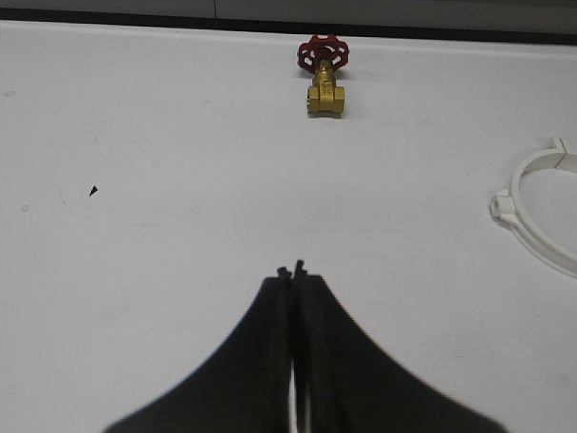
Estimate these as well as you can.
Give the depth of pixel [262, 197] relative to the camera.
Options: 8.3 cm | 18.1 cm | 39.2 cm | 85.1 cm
39.2 cm
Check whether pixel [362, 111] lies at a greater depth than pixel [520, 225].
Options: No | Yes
Yes
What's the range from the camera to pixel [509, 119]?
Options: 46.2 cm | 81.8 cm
46.2 cm
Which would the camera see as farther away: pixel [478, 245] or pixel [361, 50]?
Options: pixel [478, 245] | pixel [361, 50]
pixel [361, 50]
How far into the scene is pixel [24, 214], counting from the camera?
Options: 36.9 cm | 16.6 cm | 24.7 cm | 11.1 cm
36.9 cm
